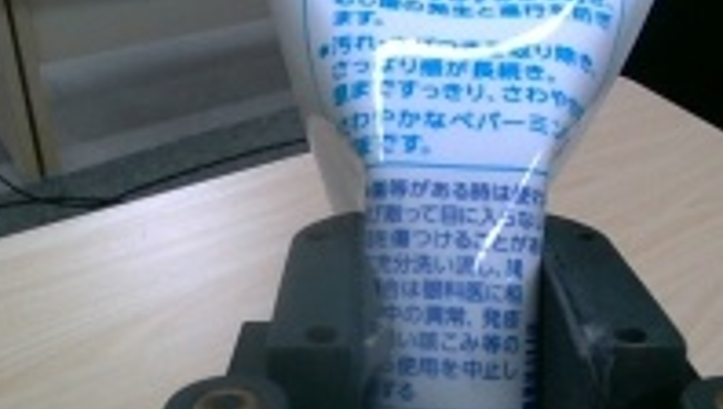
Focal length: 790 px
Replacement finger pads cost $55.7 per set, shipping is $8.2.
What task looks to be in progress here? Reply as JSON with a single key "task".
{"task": "gripping a packaged item"}
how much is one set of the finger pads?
One set of finger pads costs $55.7.
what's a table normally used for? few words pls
Holding things, working or eating
If you measured from the camera, would point 593,330 or point 12,173 be closer? Reply in plain English.
Point 593,330 is nearer the lens.
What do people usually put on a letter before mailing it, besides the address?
A postage stamp
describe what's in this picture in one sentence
A dark gripper is holding a white tube-like package with blue Japanese text above a light wood tabletop.
